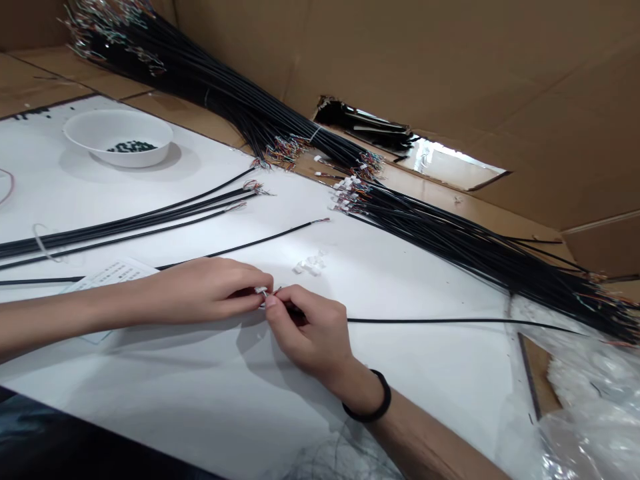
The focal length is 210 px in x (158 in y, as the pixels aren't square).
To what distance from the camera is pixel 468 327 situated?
33.6 centimetres

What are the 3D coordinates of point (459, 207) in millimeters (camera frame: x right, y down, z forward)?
(276, -88, 490)

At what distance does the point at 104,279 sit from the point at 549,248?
730mm

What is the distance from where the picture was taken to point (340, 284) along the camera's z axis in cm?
28.4

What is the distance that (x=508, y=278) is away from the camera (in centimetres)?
38.6

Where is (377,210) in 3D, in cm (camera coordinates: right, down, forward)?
(9.0, -6.5, 37.3)

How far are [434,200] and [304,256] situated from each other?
34.6 cm

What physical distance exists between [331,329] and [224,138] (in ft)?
1.388

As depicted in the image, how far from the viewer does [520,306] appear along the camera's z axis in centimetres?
37.7

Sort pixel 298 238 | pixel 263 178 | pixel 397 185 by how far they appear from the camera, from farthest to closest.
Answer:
pixel 397 185 > pixel 263 178 > pixel 298 238

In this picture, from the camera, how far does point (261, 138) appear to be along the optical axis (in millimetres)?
349

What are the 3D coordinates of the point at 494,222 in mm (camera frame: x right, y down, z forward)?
(342, -47, 498)

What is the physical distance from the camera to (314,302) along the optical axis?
0.597ft

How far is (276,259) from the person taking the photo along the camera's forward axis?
0.870 ft

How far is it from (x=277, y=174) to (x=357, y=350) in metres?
0.349

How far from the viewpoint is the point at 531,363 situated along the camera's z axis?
32.7 cm

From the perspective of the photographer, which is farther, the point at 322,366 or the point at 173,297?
the point at 322,366

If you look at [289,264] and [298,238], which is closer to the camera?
[289,264]

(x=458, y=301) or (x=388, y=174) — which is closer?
(x=458, y=301)

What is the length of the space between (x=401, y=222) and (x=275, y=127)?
301 millimetres

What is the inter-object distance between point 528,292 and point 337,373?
1.197 ft

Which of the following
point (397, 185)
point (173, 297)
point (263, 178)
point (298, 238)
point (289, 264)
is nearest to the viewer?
point (173, 297)

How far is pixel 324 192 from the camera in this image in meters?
0.371
